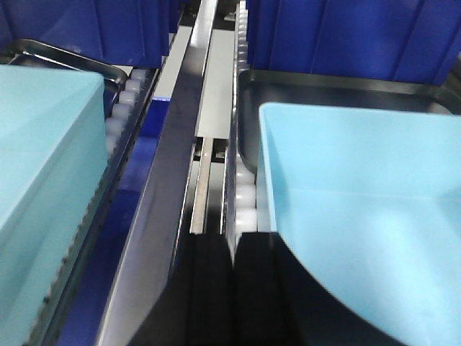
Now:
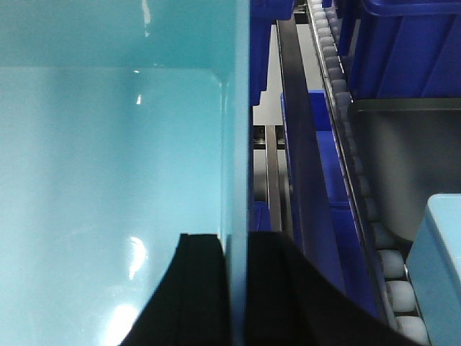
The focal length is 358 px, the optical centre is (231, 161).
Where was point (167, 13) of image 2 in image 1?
out of view
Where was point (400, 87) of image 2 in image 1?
[291, 63]
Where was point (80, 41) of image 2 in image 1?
out of view
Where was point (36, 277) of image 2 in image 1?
out of view
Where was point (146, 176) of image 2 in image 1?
out of view
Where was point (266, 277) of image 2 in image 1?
on the gripper
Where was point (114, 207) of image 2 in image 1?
out of view
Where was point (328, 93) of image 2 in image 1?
[234, 76]
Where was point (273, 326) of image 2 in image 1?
on the gripper
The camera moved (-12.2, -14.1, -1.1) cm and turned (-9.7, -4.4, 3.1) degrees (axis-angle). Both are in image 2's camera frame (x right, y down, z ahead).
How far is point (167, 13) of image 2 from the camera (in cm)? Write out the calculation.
Same point in image 1: out of view, so can't triangulate
Depth by eye ≈ 22.7 cm
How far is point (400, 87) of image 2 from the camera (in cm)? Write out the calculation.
Same point in image 1: (291, 63)
Lens distortion: small
Without the rotation = (291, 63) rotated by (9.7, 4.4, -3.1) degrees = (317, -12)
Disparity in y = -12 - 87 = -99 px
Pixels from centre = -12 - 161 = -173 px
Depth = (focal length · move down - pixels from centre · move ahead) / disparity = (358 · (-14.1) - (-173) · (-1.1)) / (-99) = (-5047.8 - 190.3) / (-99) = -5238.1 / (-99) = 52.9 cm
